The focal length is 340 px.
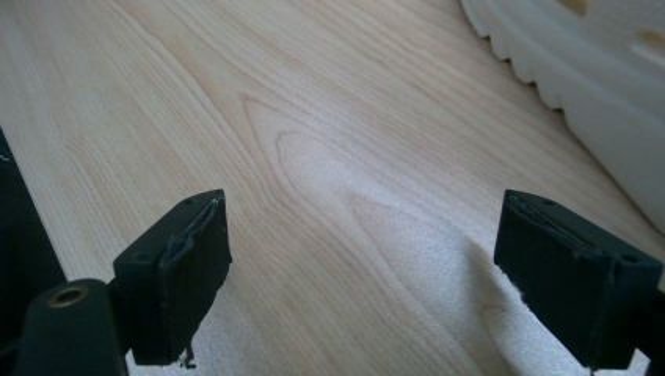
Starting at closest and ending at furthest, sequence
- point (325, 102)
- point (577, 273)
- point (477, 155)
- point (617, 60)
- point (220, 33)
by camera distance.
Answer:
point (577, 273) < point (617, 60) < point (477, 155) < point (325, 102) < point (220, 33)

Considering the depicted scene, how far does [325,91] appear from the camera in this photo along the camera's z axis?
0.15m

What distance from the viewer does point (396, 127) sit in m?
0.14

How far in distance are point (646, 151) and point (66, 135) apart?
23.2cm

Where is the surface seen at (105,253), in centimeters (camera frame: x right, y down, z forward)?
(-8.8, 2.6, 13.2)

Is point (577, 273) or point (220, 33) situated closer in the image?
point (577, 273)

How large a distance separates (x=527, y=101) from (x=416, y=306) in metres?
0.10

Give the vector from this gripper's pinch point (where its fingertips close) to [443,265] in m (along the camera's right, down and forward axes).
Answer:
(0.028, 0.019, 0.001)

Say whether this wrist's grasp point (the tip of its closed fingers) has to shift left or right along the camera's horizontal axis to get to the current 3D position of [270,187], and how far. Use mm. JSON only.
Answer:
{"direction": "left", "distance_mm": 33}

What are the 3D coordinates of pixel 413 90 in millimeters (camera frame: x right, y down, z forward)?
(35, -42, 147)

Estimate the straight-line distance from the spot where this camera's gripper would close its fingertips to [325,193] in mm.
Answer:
22

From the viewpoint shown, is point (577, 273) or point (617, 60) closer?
point (577, 273)

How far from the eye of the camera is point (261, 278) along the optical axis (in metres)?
0.12

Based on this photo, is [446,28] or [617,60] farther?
[446,28]

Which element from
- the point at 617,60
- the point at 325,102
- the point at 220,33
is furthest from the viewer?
the point at 220,33

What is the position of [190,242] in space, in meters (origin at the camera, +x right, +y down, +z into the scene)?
(-0.030, 0.011, 0.072)

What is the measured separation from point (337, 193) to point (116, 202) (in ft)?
0.30

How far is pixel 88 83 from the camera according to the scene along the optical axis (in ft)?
0.58

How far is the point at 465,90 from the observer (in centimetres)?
14.4

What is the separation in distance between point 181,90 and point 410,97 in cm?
11.0

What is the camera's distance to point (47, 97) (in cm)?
17.7

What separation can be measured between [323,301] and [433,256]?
4.0 cm

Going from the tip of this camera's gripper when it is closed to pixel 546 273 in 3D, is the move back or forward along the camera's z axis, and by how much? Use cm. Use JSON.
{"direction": "back", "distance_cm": 4.0}

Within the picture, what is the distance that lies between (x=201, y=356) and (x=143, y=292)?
6.2 cm

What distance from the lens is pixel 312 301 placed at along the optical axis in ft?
0.37

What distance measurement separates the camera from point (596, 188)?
11.8cm

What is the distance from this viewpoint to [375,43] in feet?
0.54
